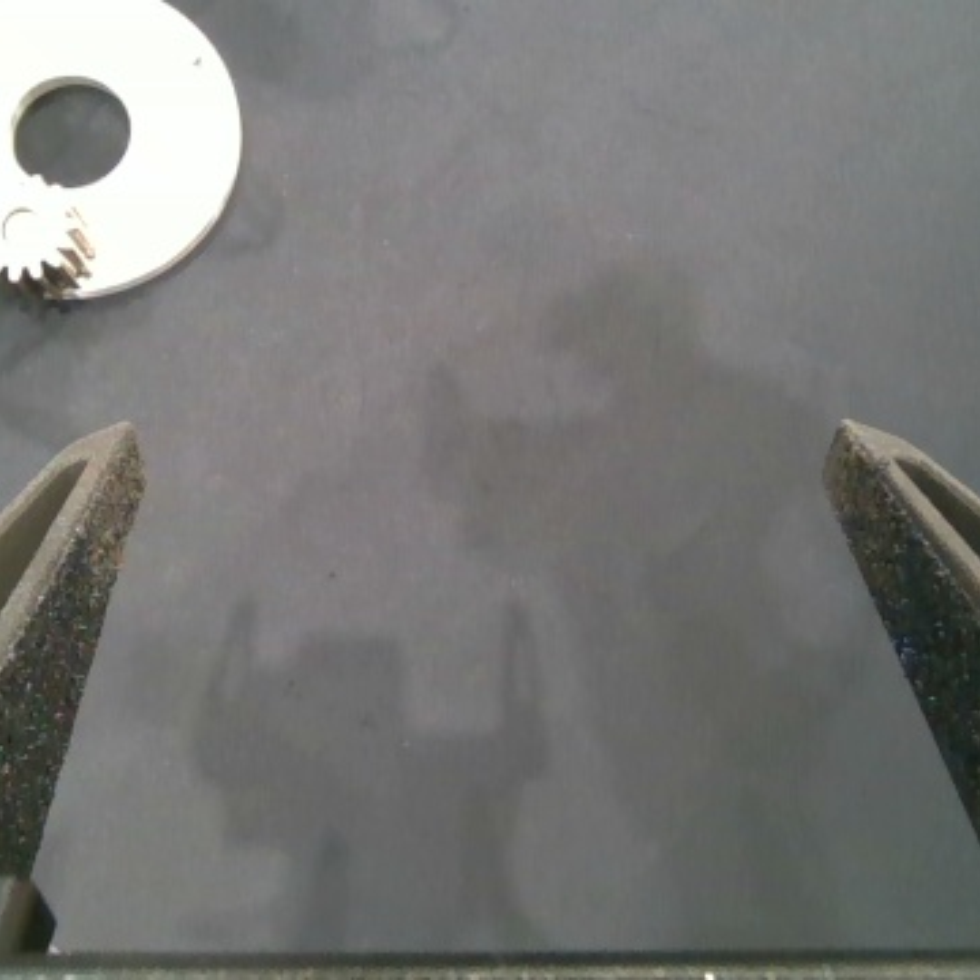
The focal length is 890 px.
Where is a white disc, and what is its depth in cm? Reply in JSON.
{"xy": [126, 44], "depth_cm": 36.5}
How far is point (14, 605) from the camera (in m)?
0.089
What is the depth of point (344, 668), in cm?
34.5
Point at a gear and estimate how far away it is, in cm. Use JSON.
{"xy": [28, 243], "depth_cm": 34.4}
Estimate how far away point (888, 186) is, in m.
0.384
